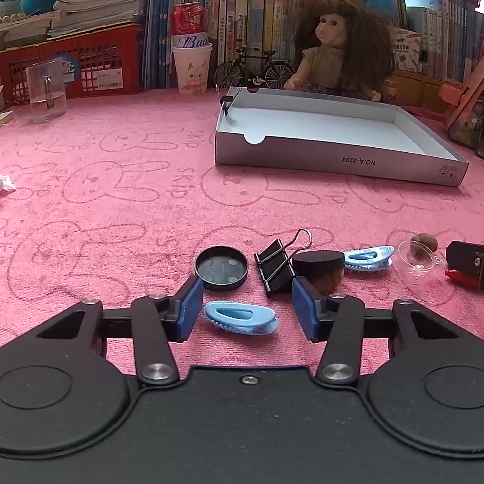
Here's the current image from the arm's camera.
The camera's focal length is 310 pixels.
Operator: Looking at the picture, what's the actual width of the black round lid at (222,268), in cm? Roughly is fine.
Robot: 3
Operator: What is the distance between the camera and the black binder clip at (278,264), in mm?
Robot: 181
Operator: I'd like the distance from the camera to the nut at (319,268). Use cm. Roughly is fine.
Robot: 17
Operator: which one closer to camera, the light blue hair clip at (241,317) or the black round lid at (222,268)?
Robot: light blue hair clip
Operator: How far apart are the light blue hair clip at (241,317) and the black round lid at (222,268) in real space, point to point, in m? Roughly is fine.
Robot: 0.04
